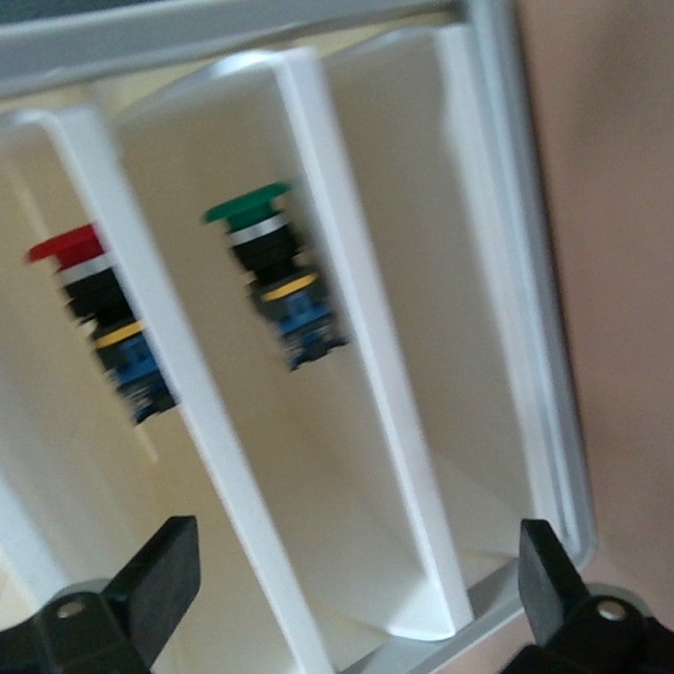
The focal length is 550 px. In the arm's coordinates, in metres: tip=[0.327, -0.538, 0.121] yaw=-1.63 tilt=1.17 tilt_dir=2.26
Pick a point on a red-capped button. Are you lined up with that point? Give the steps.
Red-capped button: pixel (82, 302)
Going straight down, the gripper lands at: (654, 381)
Error right in the picture ≈ -0.130 m
Error up in the picture ≈ 0.026 m
Picture right, in the arm's axes = (cos(yaw), sin(yaw)) = (cos(-1.63), sin(-1.63)) = (-0.059, -0.998)
Picture up, in the arm's axes = (-sin(yaw), cos(yaw)) = (0.998, -0.059)
Move = error right × picture right + error up × picture up = -0.130 × (-0.059, -0.998) + 0.026 × (0.998, -0.059) = (0.034, 0.128) m
New position = tip + move = (0.327, -0.538) + (0.034, 0.128) = (0.361, -0.410) m
Distance to move = √(0.034² + 0.128²) = 0.132 m
Lined up (within 0.02 m)? 0.132 ≥ 0.02, so no
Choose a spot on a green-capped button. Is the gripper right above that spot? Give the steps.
Green-capped button: pixel (270, 267)
Going straight down, the gripper lands at: (654, 381)
Error right in the picture ≈ -0.123 m
Error up in the picture ≈ 0.019 m
Picture right, in the arm's axes = (cos(yaw), sin(yaw)) = (cos(-1.63), sin(-1.63)) = (-0.059, -0.998)
Picture up, in the arm's axes = (-sin(yaw), cos(yaw)) = (0.998, -0.059)
Move = error right × picture right + error up × picture up = -0.123 × (-0.059, -0.998) + 0.019 × (0.998, -0.059) = (0.026, 0.122) m
New position = tip + move = (0.327, -0.538) + (0.026, 0.122) = (0.353, -0.416) m
Distance to move = √(0.026² + 0.122²) = 0.125 m
Lined up (within 0.02 m)? 0.125 ≥ 0.02, so no
